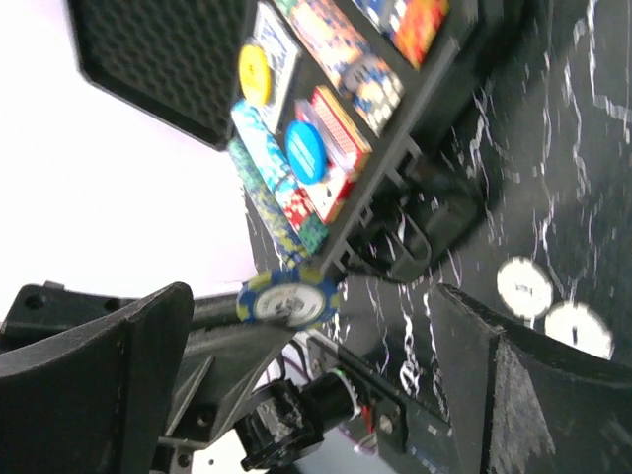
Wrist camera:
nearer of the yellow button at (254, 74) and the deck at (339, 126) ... The deck.
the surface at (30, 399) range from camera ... 7.1 cm.
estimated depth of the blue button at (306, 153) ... 32.7 cm.
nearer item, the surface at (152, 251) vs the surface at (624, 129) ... The surface at (624, 129).
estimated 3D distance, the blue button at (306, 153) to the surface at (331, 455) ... 53.8 cm.
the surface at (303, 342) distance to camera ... 64.5 cm.
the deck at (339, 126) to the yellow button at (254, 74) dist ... 11.6 cm.
